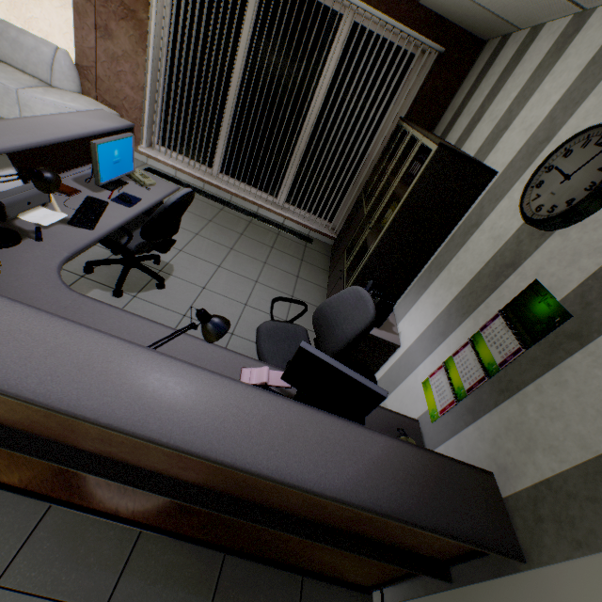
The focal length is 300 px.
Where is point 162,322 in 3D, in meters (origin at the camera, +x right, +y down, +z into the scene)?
(-1.30, 0.20, 2.83)

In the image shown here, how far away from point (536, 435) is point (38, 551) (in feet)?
8.12

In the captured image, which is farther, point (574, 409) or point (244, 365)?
point (244, 365)

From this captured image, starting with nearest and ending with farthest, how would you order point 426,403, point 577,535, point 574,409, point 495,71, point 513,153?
1. point 577,535
2. point 574,409
3. point 426,403
4. point 513,153
5. point 495,71

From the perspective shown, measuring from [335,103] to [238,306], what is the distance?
340 cm

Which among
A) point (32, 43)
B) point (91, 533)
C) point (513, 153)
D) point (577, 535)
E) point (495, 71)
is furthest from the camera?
point (32, 43)

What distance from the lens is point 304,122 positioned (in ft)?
15.3

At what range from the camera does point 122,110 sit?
4719 millimetres

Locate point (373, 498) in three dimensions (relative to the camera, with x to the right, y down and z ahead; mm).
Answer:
(271, 733, 1119)

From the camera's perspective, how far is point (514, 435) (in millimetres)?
1452

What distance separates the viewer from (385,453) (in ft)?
4.20

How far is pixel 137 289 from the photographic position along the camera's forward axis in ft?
9.87

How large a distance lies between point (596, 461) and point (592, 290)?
2.40ft

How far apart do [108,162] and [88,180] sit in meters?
0.31

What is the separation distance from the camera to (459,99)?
3.84 metres

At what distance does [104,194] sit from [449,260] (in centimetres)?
305

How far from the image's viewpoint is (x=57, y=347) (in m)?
1.08

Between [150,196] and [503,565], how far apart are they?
3.54m

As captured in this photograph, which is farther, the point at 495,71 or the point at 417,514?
the point at 495,71

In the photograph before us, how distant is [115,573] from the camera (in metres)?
1.56

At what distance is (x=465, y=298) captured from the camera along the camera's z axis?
2203 mm

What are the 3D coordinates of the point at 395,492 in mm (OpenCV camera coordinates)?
(367, 743, 1169)
